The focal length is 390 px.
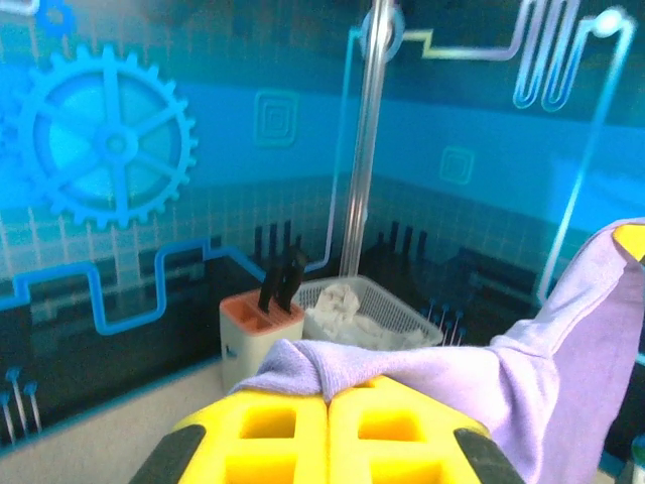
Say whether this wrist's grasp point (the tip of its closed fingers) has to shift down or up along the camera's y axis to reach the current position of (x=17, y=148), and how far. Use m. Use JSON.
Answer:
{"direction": "up", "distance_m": 0.166}

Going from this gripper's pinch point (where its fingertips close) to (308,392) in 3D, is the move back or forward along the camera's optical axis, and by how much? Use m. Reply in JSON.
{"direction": "back", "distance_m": 0.018}

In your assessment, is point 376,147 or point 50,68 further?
point 376,147

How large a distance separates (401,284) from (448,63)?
549 mm

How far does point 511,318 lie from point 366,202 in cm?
46.3

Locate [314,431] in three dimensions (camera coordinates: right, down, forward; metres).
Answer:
(-0.001, 0.030, 0.063)

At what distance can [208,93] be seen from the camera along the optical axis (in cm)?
72.3

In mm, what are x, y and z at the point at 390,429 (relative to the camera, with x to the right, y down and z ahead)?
(13, 35, 72)

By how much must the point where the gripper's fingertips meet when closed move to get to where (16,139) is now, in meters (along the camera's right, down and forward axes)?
(-0.434, -0.178, 0.456)

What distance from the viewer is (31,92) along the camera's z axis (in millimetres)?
545

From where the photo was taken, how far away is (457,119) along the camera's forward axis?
2.818 ft

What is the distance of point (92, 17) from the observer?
56.5 cm

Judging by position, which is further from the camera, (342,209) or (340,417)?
(342,209)

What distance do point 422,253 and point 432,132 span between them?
29.3cm

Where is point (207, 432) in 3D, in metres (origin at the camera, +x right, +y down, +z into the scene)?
(-0.018, 0.031, 0.062)

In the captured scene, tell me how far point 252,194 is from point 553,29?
0.66 m

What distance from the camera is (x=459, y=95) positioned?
0.85 meters

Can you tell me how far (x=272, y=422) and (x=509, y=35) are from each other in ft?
2.93

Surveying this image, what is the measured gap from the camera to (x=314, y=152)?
0.95 m

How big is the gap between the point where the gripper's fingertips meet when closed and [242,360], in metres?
0.66

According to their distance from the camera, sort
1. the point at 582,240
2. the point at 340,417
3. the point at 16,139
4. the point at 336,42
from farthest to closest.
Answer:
the point at 336,42
the point at 582,240
the point at 16,139
the point at 340,417

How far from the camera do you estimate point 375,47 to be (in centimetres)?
94.3

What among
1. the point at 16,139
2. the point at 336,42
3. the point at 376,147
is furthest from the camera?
the point at 376,147

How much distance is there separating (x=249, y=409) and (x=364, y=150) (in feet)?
3.32

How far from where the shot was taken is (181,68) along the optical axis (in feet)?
2.22

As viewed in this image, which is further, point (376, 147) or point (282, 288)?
point (376, 147)

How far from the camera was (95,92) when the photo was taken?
597 mm
